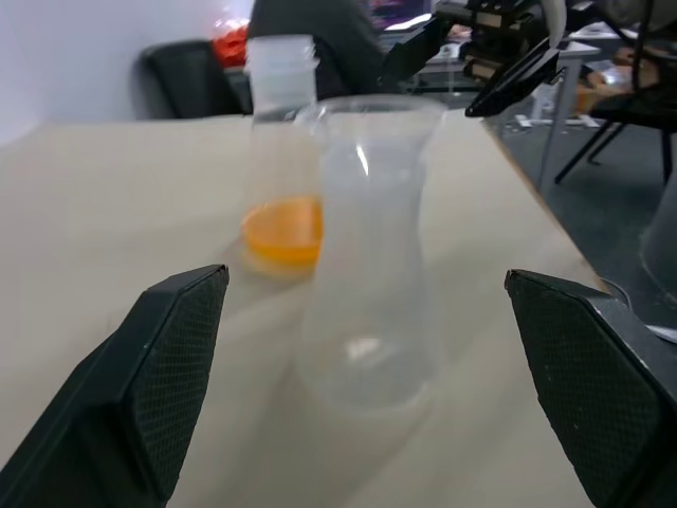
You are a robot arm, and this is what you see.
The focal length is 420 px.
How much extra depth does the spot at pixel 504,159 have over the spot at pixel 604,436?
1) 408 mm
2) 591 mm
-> 1)
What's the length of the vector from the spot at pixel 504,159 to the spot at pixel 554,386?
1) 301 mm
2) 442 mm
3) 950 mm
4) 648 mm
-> 2)
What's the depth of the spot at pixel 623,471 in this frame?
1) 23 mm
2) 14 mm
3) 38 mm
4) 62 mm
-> 4)
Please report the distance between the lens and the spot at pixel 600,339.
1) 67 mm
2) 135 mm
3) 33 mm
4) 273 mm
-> 1)
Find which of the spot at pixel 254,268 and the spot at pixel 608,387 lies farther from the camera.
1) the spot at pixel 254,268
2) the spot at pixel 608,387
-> 1)
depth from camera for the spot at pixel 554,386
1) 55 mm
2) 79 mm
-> 2)
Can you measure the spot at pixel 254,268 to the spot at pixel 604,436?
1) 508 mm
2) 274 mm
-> 2)
